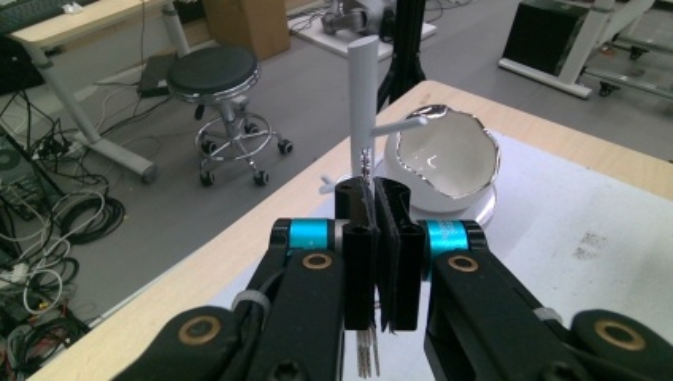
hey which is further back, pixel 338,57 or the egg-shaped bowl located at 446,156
Pixel 338,57
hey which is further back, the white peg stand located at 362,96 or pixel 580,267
Pixel 580,267
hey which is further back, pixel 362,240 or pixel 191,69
Pixel 191,69
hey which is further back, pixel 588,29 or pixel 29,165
Pixel 588,29
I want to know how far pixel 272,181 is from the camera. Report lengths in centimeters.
Around 141.9 centimetres
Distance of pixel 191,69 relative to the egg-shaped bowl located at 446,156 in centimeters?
Around 102.6 centimetres
